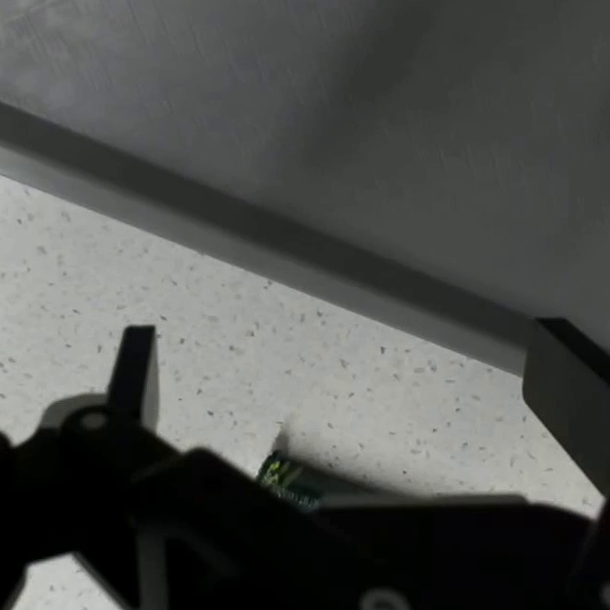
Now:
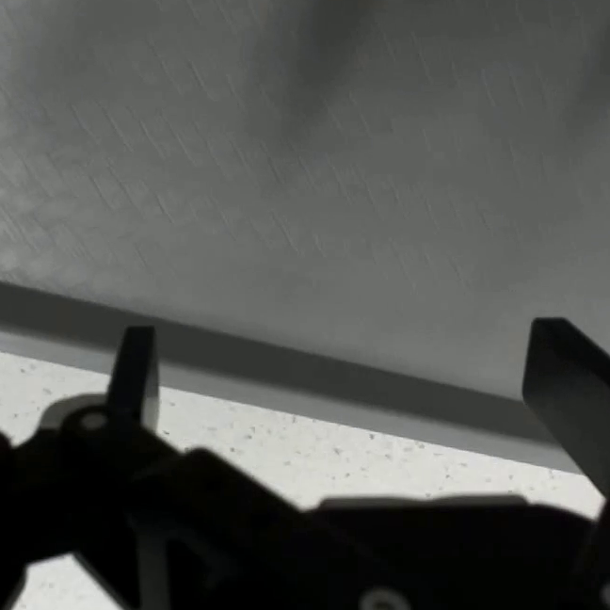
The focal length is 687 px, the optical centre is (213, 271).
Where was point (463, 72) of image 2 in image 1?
out of view
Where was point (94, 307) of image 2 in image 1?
[109, 150]
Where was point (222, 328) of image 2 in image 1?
[241, 194]
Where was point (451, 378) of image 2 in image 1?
[473, 286]
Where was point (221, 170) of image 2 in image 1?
[263, 8]
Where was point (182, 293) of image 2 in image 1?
[203, 146]
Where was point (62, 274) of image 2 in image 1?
[80, 107]
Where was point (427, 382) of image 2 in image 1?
[449, 286]
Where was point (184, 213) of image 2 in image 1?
[218, 52]
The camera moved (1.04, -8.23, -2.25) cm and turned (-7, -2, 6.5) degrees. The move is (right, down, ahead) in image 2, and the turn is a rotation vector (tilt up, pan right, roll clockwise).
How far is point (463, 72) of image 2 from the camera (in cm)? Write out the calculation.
Same point in image 1: out of view, so can't triangulate
Depth by eye: about 22.8 cm
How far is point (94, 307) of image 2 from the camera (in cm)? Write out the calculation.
Same point in image 1: (109, 150)
Lens distortion: small
Corrected for the turn = (109, 150) rotated by (7, 2, -6.5) degrees = (113, 74)
Parallax in y = 74 - 307 = -233 px
Pixels from centre = 74 - 271 = -197 px
Depth = (focal length * move down - pixels from centre * move ahead) / parallax = (687 * (-8.23) - (-197) * (-2.25)) / (-233) = (-5654.01 - 443.25) / (-233) = -6097.26 / (-233) = 26.2 cm
